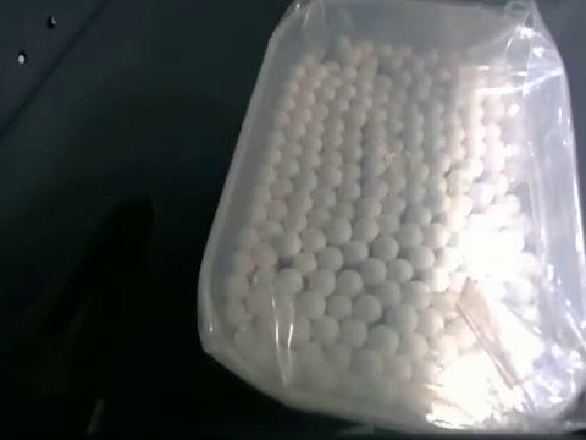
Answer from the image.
depth to the point at (55, 108)	19 centimeters
the point at (581, 95) depth	17 centimeters
the point at (203, 69) depth value	19 centimeters
the point at (579, 111) camera distance	16 centimeters
viewer distance to the point at (198, 23)	21 centimeters
the point at (133, 62) depth (from camera)	20 centimeters
